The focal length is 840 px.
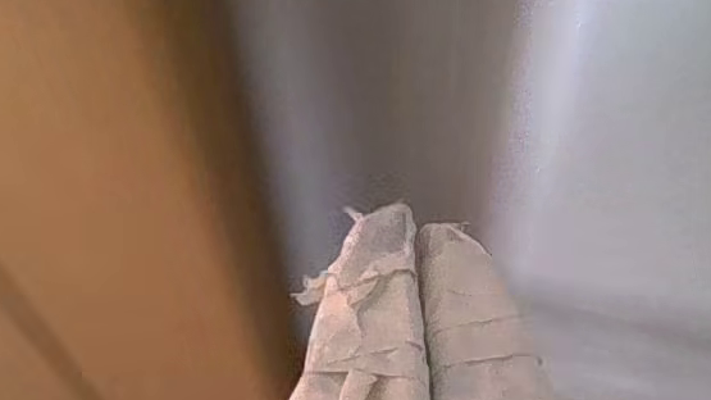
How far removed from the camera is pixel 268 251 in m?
0.419

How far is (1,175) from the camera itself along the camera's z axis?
1.252 ft

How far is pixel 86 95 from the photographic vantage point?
322 millimetres

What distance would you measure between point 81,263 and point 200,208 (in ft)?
0.359

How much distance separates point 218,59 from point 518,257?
1.477 ft

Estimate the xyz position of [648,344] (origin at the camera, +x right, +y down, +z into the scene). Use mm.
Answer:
(250, 123, 706)

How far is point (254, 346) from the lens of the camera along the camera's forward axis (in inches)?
18.25

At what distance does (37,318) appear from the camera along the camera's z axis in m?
0.512

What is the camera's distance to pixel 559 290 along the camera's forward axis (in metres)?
0.738

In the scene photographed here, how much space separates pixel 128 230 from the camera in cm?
39.2

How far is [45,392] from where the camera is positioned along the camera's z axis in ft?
2.086

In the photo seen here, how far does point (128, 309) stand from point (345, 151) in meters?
0.153

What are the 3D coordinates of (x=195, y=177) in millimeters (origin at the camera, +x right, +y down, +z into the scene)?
(-66, -9, 343)

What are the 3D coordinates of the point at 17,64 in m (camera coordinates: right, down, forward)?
(-0.130, -0.052, 0.319)

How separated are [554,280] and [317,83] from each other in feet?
1.249

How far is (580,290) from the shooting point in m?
0.730
